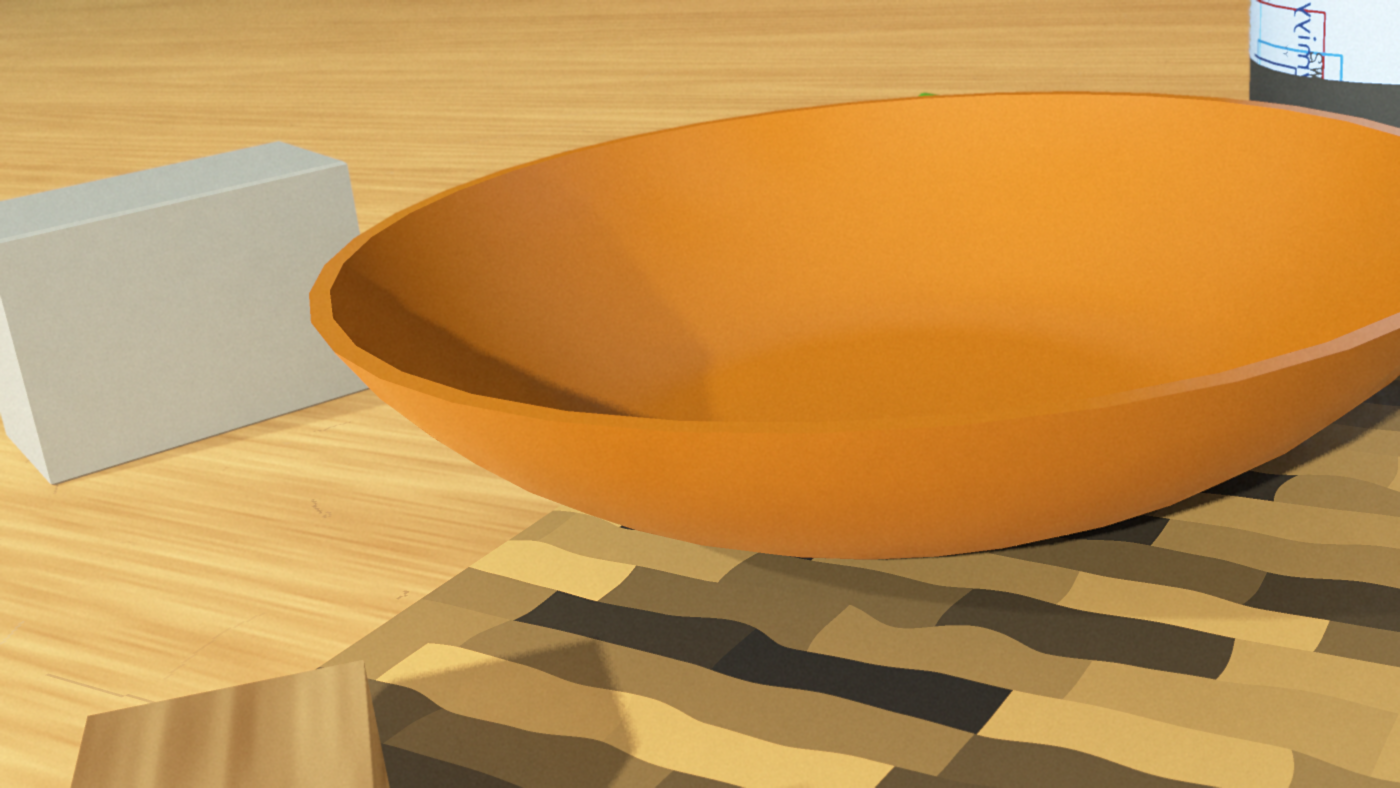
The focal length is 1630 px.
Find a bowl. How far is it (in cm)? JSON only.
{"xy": [892, 314], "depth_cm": 30.1}
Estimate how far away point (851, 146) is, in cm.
32.1
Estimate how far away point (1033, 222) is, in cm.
30.5
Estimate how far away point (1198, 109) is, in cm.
29.3
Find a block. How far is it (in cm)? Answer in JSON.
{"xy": [168, 305], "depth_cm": 28.2}
